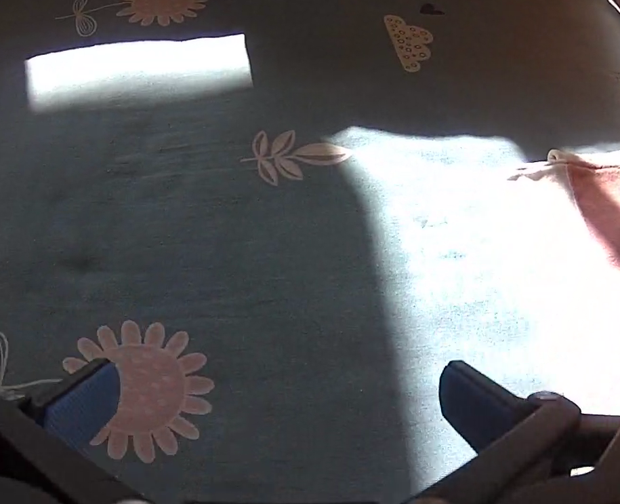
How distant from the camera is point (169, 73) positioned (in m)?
0.649

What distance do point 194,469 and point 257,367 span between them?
113mm

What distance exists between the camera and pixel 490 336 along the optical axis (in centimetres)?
49.2

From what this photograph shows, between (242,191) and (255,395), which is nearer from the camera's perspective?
(255,395)

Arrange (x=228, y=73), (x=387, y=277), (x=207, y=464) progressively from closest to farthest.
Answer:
(x=207, y=464)
(x=387, y=277)
(x=228, y=73)

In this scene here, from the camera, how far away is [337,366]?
1.544 feet

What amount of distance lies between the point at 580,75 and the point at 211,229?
63.5 cm

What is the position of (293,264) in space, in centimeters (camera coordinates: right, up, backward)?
(-1.7, -1.2, -51.9)

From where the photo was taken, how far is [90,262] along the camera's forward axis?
1.655 feet

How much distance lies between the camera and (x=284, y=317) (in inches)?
19.33

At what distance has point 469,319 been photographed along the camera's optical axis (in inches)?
19.65

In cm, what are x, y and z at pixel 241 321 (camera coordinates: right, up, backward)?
(-6.6, -6.7, -48.7)

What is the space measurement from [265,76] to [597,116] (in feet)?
1.648

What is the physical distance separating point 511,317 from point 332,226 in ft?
0.712

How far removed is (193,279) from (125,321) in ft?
0.268

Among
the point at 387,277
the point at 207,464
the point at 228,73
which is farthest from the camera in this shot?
the point at 228,73

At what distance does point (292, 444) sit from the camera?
43.3 centimetres

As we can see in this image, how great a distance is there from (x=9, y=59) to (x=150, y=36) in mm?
244

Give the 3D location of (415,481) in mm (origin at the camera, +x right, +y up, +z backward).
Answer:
(99, -209, -422)

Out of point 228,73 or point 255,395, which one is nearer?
point 255,395

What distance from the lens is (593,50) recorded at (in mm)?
748

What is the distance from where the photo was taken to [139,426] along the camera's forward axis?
1.402 feet

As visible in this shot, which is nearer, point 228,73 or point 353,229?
point 353,229
